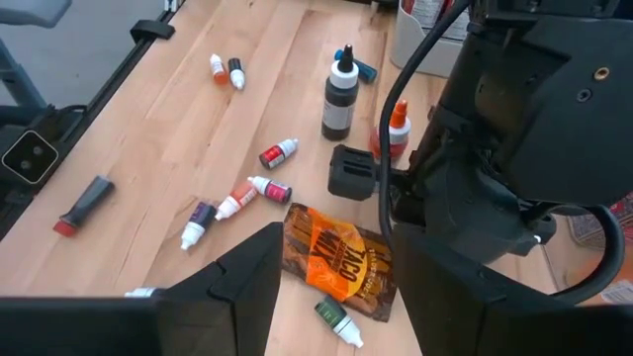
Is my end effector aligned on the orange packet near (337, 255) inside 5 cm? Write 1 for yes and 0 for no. 0
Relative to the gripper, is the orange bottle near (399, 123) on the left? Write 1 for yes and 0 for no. 0
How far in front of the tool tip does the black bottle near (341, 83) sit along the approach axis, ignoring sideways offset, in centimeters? About 23 cm, forward only.
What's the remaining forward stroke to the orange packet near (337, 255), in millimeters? Still 160 mm.
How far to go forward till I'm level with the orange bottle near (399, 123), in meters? Something like 0.18 m.
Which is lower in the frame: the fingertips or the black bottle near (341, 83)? In the frame, the fingertips appear lower than the black bottle near (341, 83).
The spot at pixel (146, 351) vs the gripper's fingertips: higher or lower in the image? In the image, the spot at pixel (146, 351) appears lower than the gripper's fingertips.
